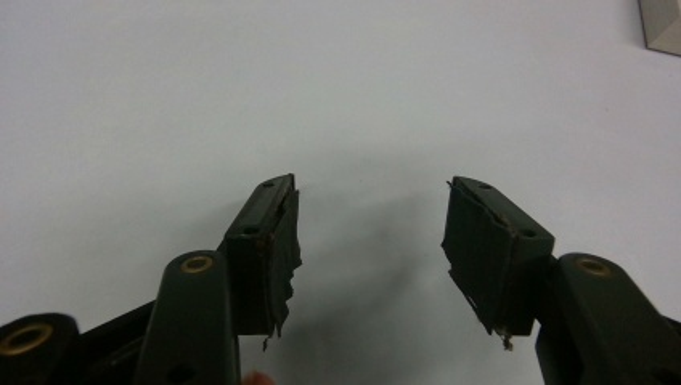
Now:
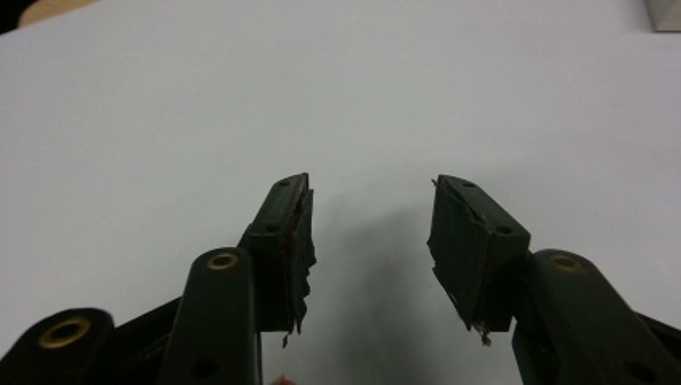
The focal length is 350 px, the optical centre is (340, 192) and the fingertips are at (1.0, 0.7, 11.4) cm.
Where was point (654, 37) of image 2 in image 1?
[646, 54]
